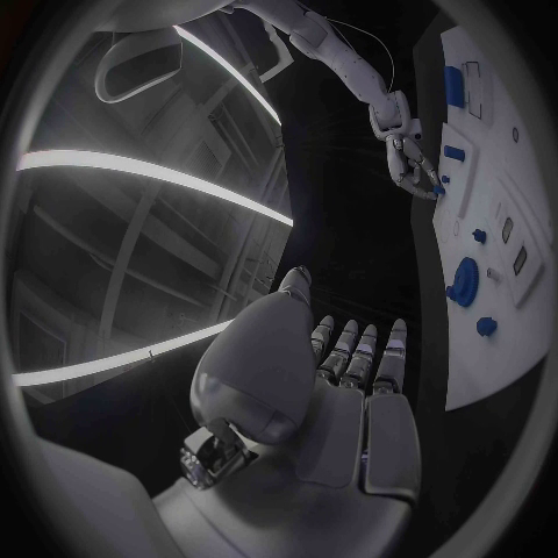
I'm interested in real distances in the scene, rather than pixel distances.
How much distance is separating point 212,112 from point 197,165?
0.845 meters

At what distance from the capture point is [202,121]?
6.175 feet

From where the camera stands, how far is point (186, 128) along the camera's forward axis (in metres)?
1.739

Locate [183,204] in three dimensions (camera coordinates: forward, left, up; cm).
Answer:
(193.6, 146.2, 88.2)

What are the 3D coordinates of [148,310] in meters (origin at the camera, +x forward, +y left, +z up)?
(1.816, 2.004, -0.380)

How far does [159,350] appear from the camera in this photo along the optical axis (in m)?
1.201

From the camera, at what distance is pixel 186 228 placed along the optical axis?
2.044 metres

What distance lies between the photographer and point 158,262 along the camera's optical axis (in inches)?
72.24

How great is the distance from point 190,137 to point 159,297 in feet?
6.652

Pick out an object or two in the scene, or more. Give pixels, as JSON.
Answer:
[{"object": "board", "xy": [512, 174]}]

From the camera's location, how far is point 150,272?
1.764 metres

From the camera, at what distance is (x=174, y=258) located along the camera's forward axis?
79.11 inches

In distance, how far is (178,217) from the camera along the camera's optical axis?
1.927 meters
